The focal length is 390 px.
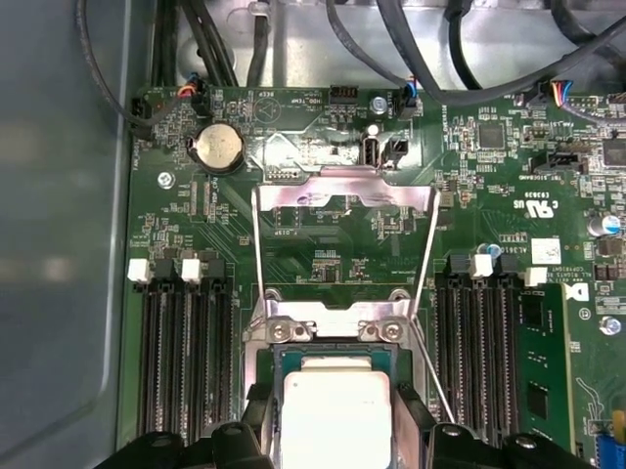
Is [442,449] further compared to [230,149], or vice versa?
[230,149]

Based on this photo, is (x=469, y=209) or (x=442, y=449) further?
(x=469, y=209)

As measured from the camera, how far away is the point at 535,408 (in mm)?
148

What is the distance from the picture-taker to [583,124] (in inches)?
7.03

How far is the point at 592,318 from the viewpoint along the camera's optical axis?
169 mm

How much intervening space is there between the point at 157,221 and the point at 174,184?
1.8 cm

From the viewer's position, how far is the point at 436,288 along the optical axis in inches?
6.57

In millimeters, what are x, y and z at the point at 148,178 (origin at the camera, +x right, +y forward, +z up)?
(-72, 171, 27)

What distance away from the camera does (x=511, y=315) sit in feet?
0.53

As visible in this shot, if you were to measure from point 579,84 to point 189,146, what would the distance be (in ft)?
0.63

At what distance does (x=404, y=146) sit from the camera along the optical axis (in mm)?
168

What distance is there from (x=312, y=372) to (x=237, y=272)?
0.05 metres

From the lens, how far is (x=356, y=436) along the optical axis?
14.9cm

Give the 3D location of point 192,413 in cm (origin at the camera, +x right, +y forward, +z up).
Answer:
(-4.9, 15.9, -7.2)

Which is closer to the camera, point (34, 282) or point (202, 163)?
point (34, 282)

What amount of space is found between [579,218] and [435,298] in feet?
0.25

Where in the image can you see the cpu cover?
(342, 191)

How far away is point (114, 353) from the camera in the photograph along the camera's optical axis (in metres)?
0.16
